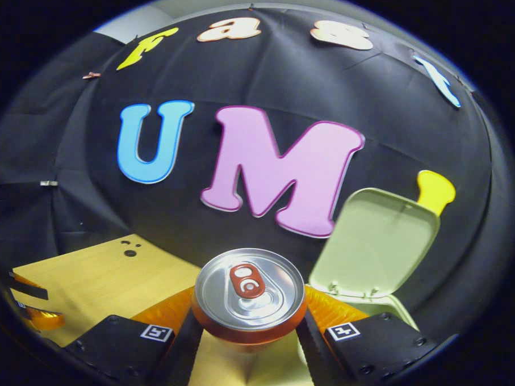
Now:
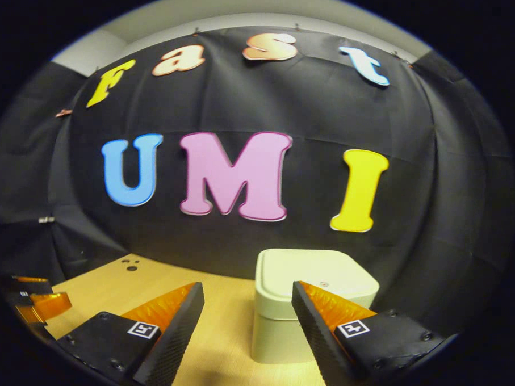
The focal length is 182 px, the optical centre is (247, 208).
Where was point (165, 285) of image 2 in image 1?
[168, 280]
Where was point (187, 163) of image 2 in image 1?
[221, 142]
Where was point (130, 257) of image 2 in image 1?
[131, 238]
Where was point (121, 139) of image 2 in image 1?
[145, 103]
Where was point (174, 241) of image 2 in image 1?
[185, 234]
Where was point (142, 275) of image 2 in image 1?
[142, 263]
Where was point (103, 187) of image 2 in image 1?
[114, 156]
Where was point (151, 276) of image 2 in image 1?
[152, 265]
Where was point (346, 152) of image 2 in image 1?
[420, 172]
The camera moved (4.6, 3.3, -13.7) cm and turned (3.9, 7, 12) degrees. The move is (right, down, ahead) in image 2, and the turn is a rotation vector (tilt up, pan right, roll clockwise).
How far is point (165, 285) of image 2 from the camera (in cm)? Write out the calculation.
Match in image 1: (168, 280)
Lens distortion: too large to triangulate
Depth: about 61.2 cm
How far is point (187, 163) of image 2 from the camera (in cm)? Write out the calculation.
Match in image 1: (221, 142)
Lens distortion: too large to triangulate
Depth: about 55.3 cm
